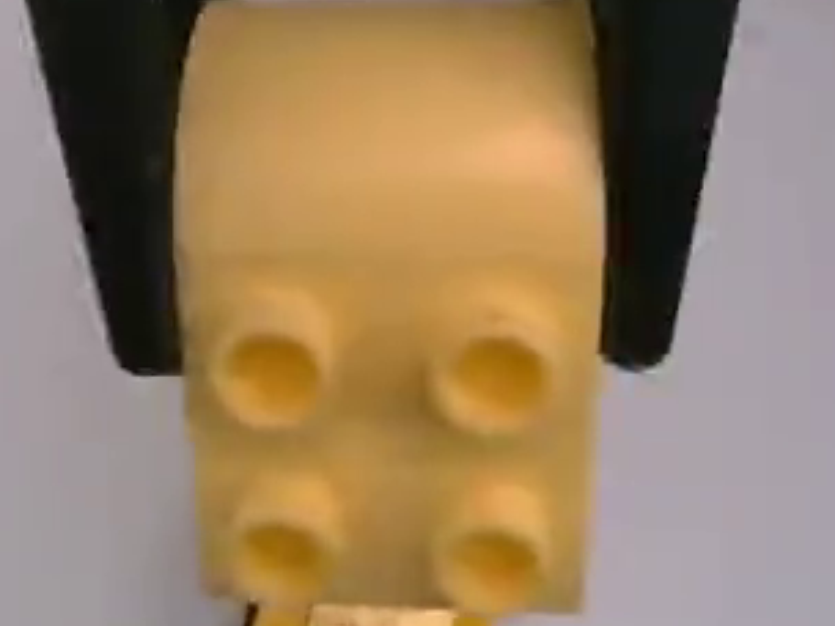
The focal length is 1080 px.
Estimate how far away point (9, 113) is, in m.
0.343
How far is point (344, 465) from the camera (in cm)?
8.0
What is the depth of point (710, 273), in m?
0.337
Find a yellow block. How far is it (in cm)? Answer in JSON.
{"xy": [388, 163], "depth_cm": 7.6}
